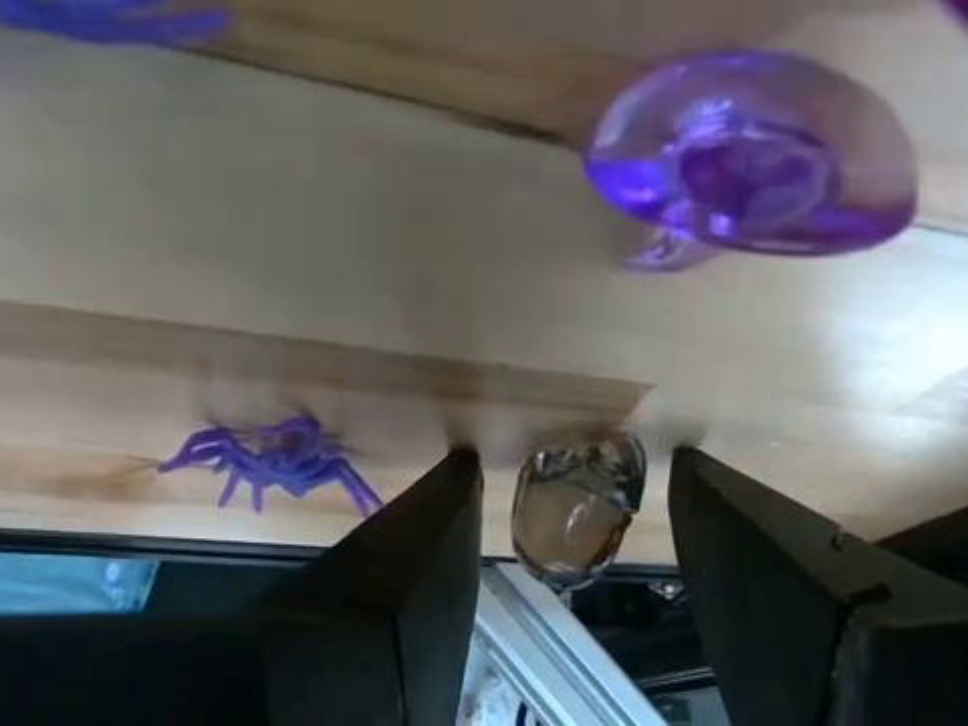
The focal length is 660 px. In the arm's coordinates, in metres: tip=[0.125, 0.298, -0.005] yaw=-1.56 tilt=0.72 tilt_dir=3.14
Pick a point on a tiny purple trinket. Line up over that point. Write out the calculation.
Tiny purple trinket: at (747, 152)
Going straight down, the gripper lands at: (587, 466)
Offset right in the image ≈ 0.006 m
Offset up in the image ≈ 0.069 m
Image right, in the arm's axes = (cos(yaw), sin(yaw)) = (cos(-1.56), sin(-1.56)) = (0.011, -1.000)
Image up, in the arm's axes = (-sin(yaw), cos(yaw)) = (1.000, 0.011)
Move = offset right · image right + offset up · image up = 0.006 · (0.011, -1.000) + 0.069 · (1.000, 0.011) = (0.069, -0.005) m
New position = tip + move = (0.125, 0.298) + (0.069, -0.005) = (0.194, 0.293) m
Length of the move = √(0.069² + (-0.005)²) = 0.069 m
Lined up before moving (within 0.02 m)? 0.069 ≥ 0.02, so no
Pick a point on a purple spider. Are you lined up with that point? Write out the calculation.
Purple spider: at (295, 462)
Going straight down, the gripper lands at: (587, 466)
Offset right in the image ≈ -0.046 m
Offset up in the image ≈ 0.008 m
Image right, in the arm's axes = (cos(yaw), sin(yaw)) = (cos(-1.56), sin(-1.56)) = (0.011, -1.000)
Image up, in the arm's axes = (-sin(yaw), cos(yaw)) = (1.000, 0.011)
Move = offset right · image right + offset up · image up = -0.046 · (0.011, -1.000) + 0.008 · (1.000, 0.011) = (0.007, 0.046) m
New position = tip + move = (0.125, 0.298) + (0.007, 0.046) = (0.132, 0.344) m
Length of the move = √(0.007² + 0.046²) = 0.047 m
Lined up (within 0.02 m)? 0.047 ≥ 0.02, so no
